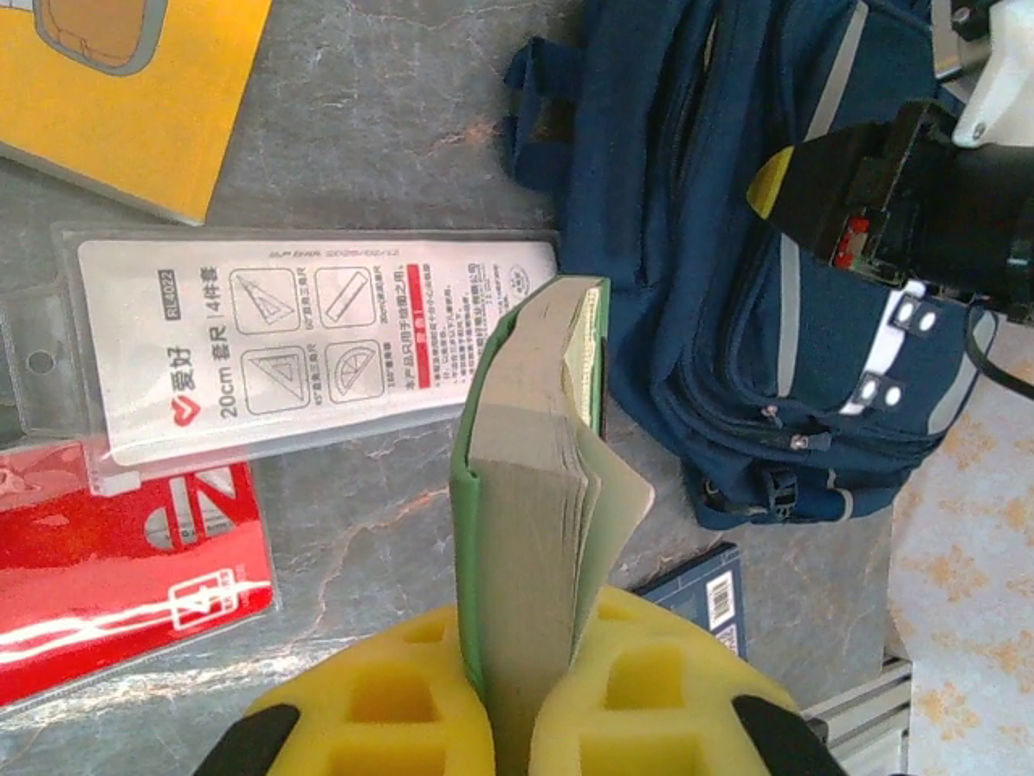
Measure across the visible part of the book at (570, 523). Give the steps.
True size ~ 1.9 cm
Endpoints: (457, 530), (640, 519)
Size in pixels = sqrt((640 - 457)**2 + (530 - 519)**2) = 183 px
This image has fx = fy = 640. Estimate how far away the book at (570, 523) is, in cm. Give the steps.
Depth = focal length * true size / size in pixels = 640 * 1.9 / 183 = 6.6 cm
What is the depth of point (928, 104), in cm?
23.3
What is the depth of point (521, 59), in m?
0.314
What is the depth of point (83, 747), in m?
0.213
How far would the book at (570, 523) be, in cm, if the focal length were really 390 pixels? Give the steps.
Depth = focal length * true size / size in pixels = 390 * 1.9 / 183 = 4.0 cm
